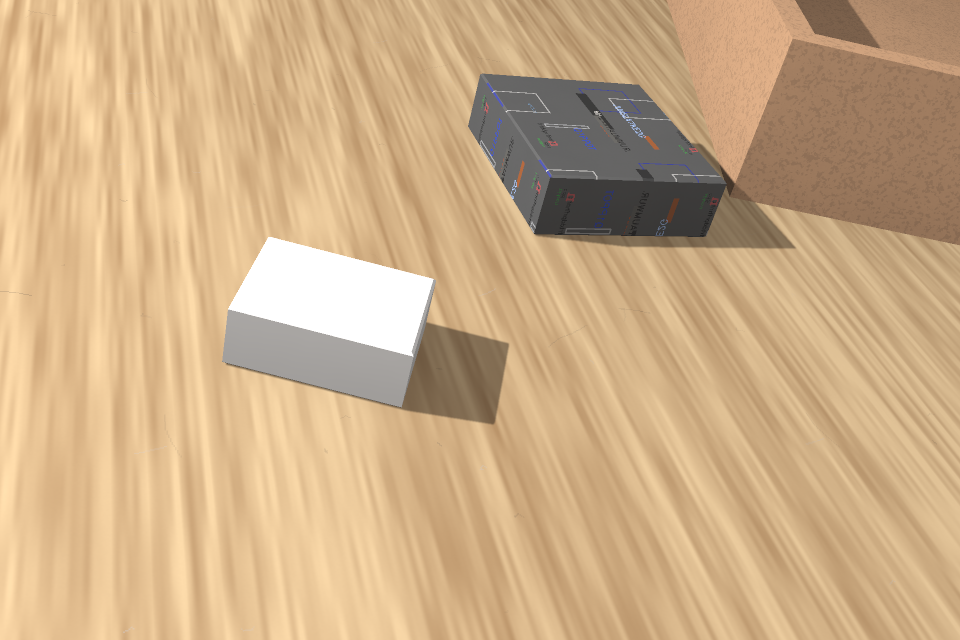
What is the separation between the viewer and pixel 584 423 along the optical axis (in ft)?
1.158

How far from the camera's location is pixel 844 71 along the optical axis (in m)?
0.469

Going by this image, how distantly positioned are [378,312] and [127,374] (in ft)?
0.243

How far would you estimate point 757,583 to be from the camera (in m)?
0.313

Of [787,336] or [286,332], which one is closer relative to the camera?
[286,332]

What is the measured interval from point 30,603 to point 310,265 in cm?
13.4

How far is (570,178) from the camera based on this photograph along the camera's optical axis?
0.427m

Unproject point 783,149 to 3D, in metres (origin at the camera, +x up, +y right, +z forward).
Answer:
(0.073, 0.131, 0.490)

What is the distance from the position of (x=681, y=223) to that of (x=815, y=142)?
3.08 inches

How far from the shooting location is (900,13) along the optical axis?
30.98 inches

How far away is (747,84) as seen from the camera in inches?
20.05

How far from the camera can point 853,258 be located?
48.2 centimetres

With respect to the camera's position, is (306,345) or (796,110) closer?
(306,345)

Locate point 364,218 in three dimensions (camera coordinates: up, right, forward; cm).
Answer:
(3.8, -4.3, 42.2)

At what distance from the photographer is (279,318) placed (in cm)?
32.7

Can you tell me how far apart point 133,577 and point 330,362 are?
0.290 ft
